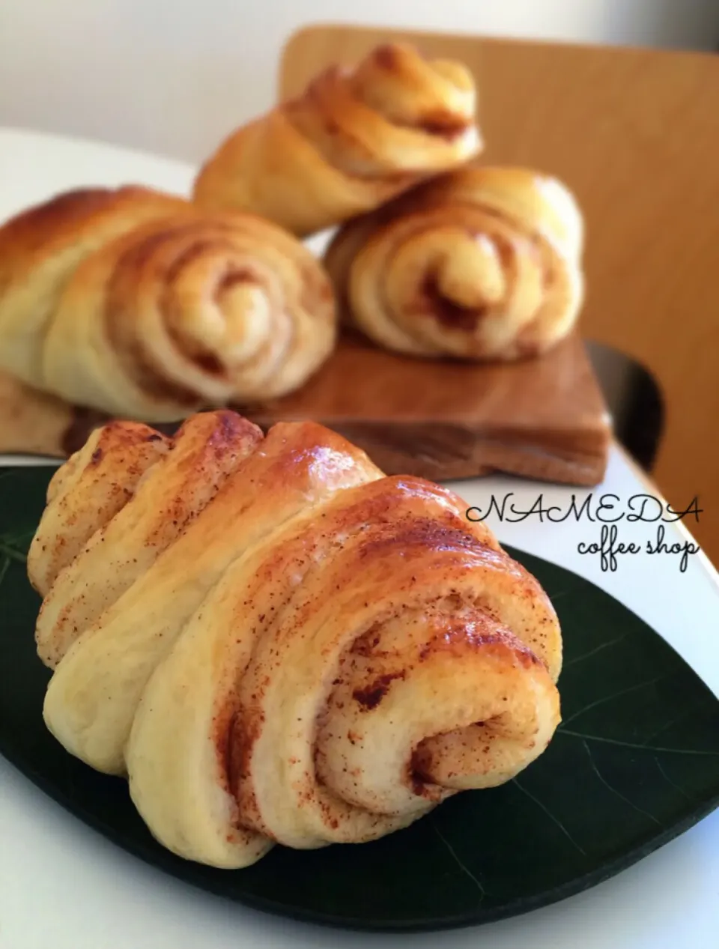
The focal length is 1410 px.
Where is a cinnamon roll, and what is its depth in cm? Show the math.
Position in the image: (465, 266)
Opposite edges: (335, 284), (580, 251)
Size in pixels = sqrt((580 - 335)^2 + (284 - 251)^2) = 247 px
True size: about 7.8 cm
Depth = focal length * true size / size in pixels = 1410 * 7.8 / 247 = 44.5 cm
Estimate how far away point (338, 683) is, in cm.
27.3
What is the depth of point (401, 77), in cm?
42.7
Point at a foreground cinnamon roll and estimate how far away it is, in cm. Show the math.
Position in the image: (283, 640)
Opposite edges: (32, 560), (556, 723)
Size in pixels = sqrt((556 - 32)^2 + (723 - 560)^2) = 549 px
True size: about 10.8 cm
Depth = focal length * true size / size in pixels = 1410 * 10.8 / 549 = 27.7 cm
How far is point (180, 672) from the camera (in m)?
0.275
